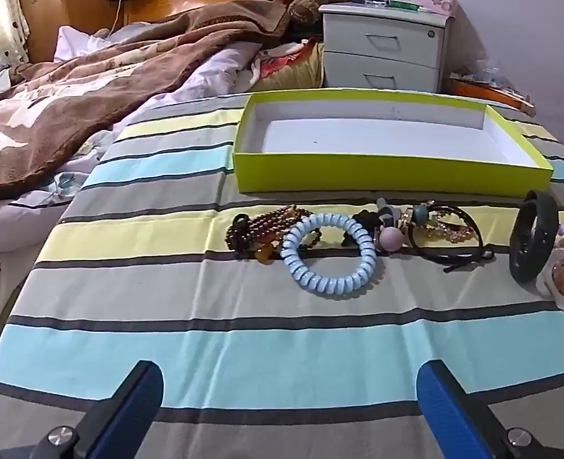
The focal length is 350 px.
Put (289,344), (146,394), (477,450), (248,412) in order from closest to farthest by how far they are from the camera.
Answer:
(477,450) < (146,394) < (248,412) < (289,344)

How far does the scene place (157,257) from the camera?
219mm

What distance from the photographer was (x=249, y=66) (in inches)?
36.42

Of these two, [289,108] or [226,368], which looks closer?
[226,368]

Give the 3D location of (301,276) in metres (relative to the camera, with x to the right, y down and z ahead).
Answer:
(0.011, 0.026, 0.191)

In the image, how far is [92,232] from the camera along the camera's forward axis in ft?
0.80

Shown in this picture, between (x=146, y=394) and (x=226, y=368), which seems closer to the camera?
(x=146, y=394)

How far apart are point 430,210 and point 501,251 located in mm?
60

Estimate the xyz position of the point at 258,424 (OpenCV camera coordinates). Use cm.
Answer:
(-1.1, 8.5, 13.4)

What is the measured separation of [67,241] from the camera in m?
0.24

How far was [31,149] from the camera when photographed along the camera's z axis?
526 mm

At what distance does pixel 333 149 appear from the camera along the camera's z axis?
30.8cm

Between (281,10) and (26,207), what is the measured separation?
1.09m

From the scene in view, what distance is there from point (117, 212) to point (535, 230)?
0.984ft

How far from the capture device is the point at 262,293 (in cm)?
19.1

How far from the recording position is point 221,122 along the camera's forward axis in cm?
38.1

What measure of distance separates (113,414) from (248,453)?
0.243 ft

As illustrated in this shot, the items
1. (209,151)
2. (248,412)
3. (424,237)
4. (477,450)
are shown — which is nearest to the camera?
(477,450)

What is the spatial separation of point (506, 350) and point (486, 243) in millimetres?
85

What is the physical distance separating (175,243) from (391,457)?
0.18m

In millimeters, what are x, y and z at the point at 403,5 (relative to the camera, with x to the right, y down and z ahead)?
(428, -829, 1015)

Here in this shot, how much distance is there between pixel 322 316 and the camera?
0.18 m

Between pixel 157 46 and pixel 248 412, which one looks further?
pixel 157 46
